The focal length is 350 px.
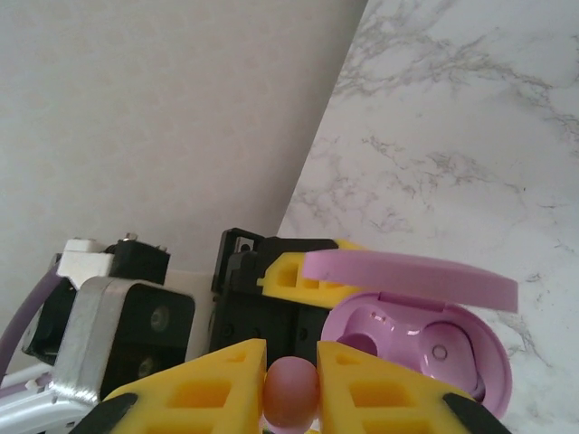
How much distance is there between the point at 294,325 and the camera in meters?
0.188

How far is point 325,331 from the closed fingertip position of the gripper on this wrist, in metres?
0.038

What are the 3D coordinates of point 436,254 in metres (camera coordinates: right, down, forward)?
(0.177, 0.046, 0.429)

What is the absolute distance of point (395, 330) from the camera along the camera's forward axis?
0.375ft

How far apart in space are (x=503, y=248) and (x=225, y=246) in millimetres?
314

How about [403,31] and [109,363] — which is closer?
[109,363]

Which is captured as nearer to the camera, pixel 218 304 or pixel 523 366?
pixel 218 304

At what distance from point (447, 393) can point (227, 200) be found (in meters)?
0.685

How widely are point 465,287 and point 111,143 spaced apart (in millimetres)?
631

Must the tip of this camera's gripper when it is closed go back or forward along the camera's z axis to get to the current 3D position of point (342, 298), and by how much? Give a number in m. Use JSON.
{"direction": "forward", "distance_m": 0.043}

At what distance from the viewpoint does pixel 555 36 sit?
375 mm

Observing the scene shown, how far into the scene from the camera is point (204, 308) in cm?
17.6

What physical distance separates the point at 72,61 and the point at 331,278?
24.11 inches

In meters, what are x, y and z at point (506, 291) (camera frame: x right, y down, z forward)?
(0.049, 0.017, 0.080)

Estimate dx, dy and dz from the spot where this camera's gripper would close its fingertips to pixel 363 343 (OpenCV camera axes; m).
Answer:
(0.024, 0.008, 0.029)

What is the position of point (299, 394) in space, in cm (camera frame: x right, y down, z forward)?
(0.2, 4.1, 8.1)

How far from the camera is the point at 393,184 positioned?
1.675 ft

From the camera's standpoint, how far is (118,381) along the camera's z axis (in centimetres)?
11.5

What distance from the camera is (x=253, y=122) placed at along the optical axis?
706 millimetres

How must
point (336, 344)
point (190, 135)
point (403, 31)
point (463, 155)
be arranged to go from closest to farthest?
point (336, 344) → point (463, 155) → point (403, 31) → point (190, 135)

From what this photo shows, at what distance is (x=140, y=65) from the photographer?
0.580 meters

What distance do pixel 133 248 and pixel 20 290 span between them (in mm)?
610

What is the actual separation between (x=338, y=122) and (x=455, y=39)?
0.761ft

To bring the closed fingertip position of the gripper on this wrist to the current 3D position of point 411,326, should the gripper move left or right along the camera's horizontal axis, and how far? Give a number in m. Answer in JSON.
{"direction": "right", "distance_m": 0.037}

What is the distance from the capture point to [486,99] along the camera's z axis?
1.385ft

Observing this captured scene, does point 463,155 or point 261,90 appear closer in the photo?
point 463,155

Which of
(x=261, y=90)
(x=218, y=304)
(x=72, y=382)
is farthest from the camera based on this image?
(x=261, y=90)
